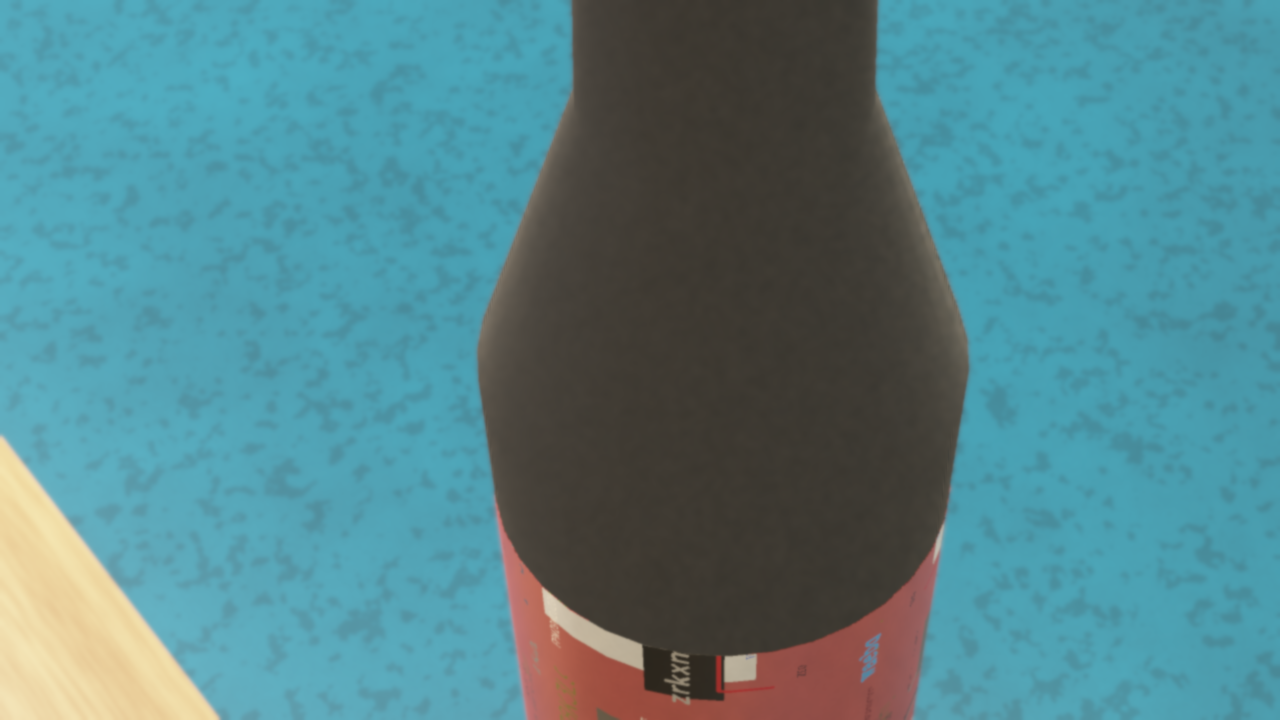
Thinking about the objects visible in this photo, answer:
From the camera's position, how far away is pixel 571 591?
0.21 metres

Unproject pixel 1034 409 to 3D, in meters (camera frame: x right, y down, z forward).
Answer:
(0.086, 0.011, 0.388)

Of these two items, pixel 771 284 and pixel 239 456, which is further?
pixel 239 456

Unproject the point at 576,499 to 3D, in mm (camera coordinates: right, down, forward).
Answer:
(-7, 16, 200)

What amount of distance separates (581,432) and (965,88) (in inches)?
11.50

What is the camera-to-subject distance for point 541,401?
19.9cm

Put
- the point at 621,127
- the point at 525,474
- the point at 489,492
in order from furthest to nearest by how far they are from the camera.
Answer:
the point at 489,492, the point at 525,474, the point at 621,127

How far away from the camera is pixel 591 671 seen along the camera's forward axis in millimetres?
226

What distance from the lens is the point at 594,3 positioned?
16.9cm

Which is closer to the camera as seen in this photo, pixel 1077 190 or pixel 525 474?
pixel 525 474

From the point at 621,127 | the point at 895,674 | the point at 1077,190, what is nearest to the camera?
the point at 621,127

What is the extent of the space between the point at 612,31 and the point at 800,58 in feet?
0.06

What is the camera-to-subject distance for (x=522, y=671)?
0.25 metres

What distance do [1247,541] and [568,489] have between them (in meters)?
0.21

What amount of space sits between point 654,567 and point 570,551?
0.01m

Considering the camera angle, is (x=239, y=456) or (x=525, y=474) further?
(x=239, y=456)

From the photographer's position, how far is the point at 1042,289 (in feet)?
1.35

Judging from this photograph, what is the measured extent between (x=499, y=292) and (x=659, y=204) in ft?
0.12

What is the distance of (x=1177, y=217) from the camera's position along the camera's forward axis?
0.43 metres

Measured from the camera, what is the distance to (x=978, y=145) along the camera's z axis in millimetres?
447

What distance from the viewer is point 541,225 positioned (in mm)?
194

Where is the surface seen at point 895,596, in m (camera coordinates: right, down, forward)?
(0.032, 0.029, 0.219)

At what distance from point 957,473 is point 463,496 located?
0.10 m
